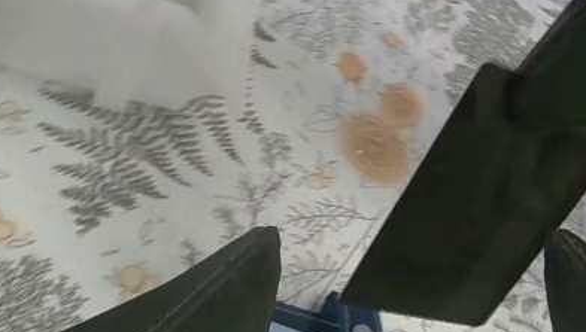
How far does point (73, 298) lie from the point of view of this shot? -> 279 millimeters.
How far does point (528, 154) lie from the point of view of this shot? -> 159 millimeters.
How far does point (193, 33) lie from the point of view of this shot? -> 272 millimeters.
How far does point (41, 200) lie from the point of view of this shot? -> 292 millimeters.
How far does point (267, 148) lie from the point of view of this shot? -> 347 millimeters.
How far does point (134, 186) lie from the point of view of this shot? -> 309 millimeters.
